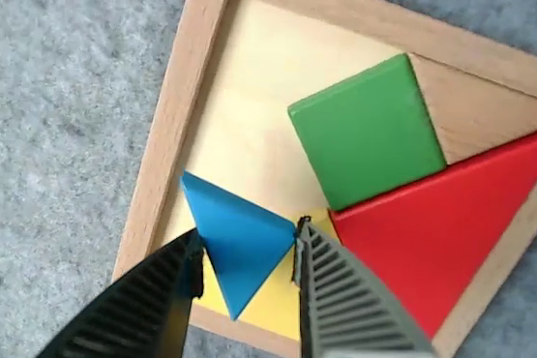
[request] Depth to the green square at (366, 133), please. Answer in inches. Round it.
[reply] It's 5 in away.
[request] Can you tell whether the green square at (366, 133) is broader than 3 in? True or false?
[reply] False
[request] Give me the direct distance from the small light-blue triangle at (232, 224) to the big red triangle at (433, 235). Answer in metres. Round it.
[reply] 0.06 m or so.
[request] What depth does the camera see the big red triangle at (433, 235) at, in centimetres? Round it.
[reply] I'd estimate 13 cm.
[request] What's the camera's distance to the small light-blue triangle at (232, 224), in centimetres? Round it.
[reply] It's about 12 cm away.
